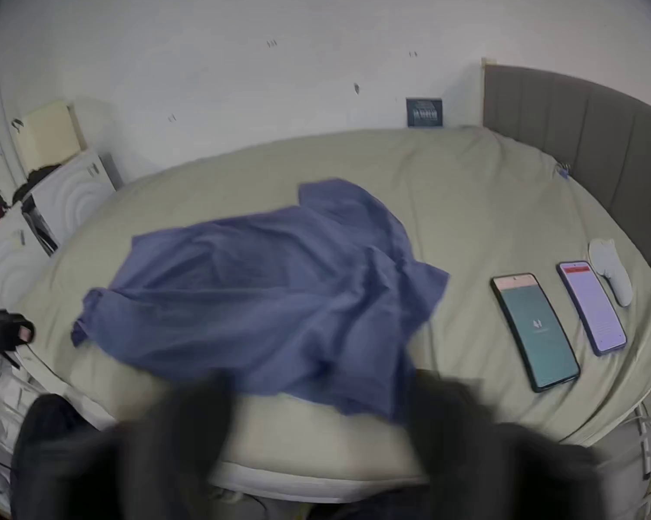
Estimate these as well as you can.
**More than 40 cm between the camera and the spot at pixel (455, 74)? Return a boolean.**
True

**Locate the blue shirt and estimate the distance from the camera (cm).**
(262, 298), 29 cm

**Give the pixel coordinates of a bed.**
(489, 186)

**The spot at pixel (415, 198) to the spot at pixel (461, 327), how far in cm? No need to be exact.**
Approximately 28 cm

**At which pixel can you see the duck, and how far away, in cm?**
No duck in this image

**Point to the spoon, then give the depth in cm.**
Can't see any spoon

